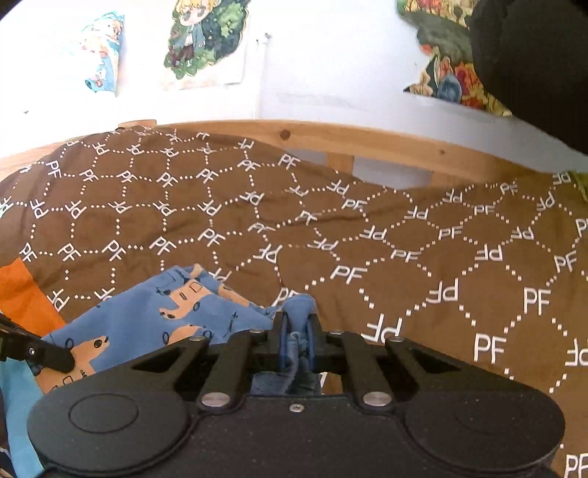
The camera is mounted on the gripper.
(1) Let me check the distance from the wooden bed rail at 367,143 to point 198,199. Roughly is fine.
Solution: Approximately 31 cm
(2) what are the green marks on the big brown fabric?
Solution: the marks on the brown fabric are white rather than green, and they look like small branching line shapes with dots.
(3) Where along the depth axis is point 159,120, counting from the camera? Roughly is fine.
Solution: Approximately 67 cm
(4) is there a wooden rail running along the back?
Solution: yes, a light wooden rail runs along the back, in front of the white wall.
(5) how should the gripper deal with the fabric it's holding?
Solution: keep a gentle but firm pinch on it and lift slowly so it doesn't slip or snag.
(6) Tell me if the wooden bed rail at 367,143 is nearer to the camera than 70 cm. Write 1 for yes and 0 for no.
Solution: 1
